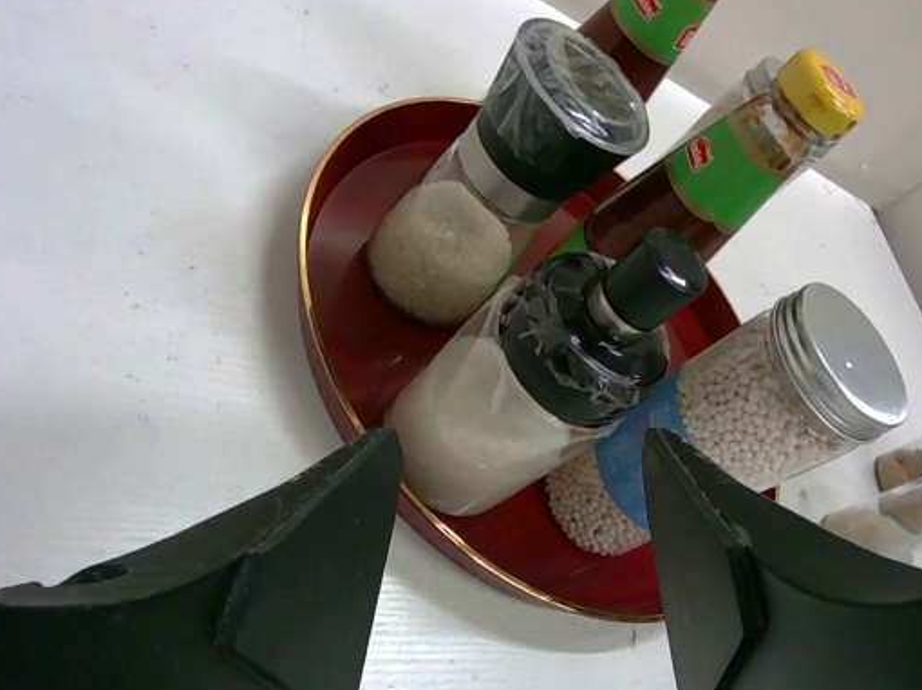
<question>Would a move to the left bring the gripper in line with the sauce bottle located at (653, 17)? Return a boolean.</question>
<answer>false</answer>
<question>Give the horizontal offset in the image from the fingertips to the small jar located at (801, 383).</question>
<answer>8.8 cm right</answer>
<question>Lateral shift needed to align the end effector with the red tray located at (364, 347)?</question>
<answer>7.3 cm left</answer>
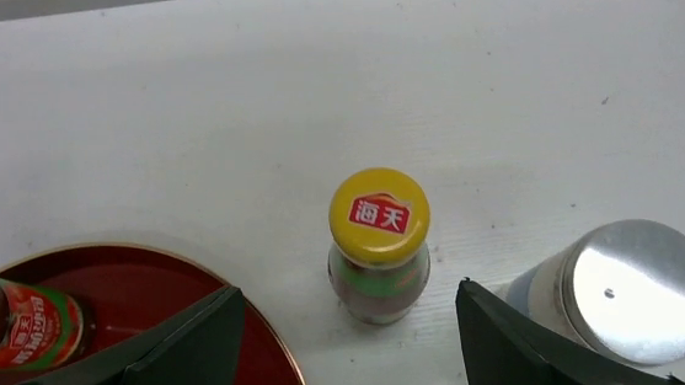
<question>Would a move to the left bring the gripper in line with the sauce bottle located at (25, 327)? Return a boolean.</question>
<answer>true</answer>
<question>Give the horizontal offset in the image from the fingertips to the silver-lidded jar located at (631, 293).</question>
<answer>10.9 cm right</answer>
